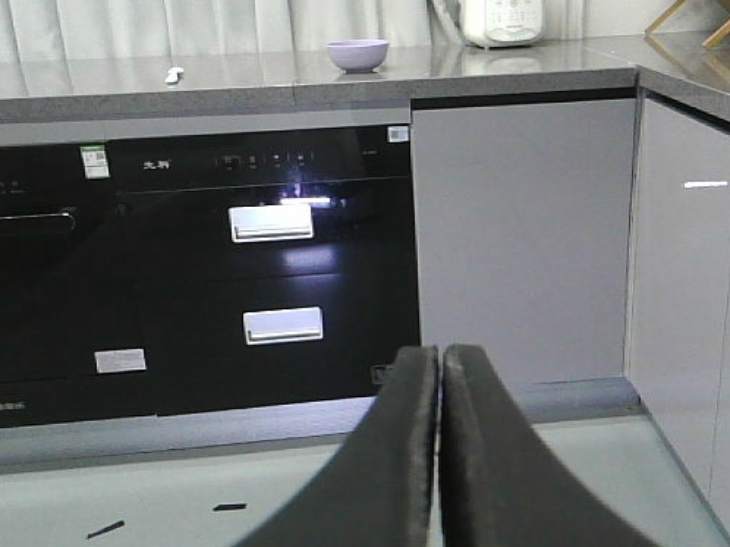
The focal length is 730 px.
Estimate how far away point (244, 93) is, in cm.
139.7
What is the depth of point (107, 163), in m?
1.433
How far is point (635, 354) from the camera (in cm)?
161.7
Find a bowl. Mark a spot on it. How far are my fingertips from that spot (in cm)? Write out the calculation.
Where the fingertips would meet: pixel (442, 400), depth ≈ 12.0 cm
Bowl: pixel (352, 56), depth ≈ 148.9 cm
Ahead = object depth − fingertip depth = 148.9 − 12.0 = 136.9 cm
Right of the fingertips ≈ -18.1 cm
Down from the fingertips ≈ -35.7 cm
Straight-line distance = √(ahead² + right² + down²) = √(136.9² + (-18.1)² + (-35.7)²) = 142.6 cm
